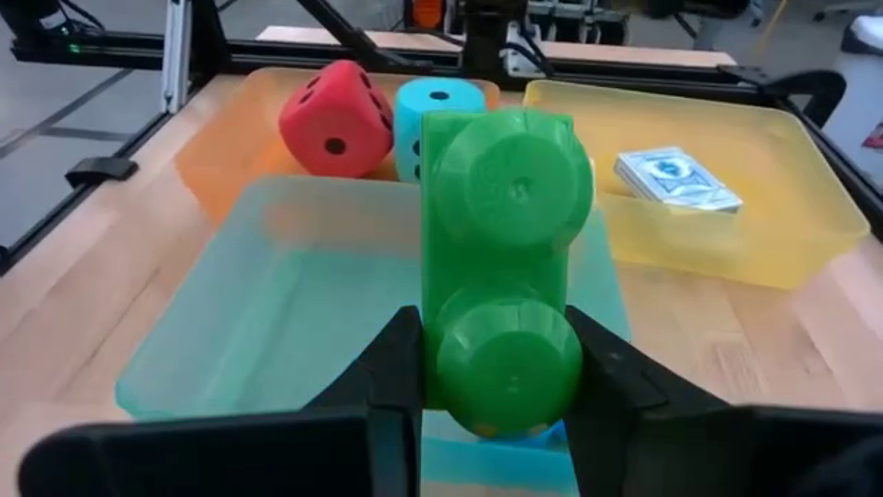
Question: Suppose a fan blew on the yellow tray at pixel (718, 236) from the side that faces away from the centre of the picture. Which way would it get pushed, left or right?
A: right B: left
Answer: B: left

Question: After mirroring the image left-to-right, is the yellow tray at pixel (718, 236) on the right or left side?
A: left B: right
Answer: A: left

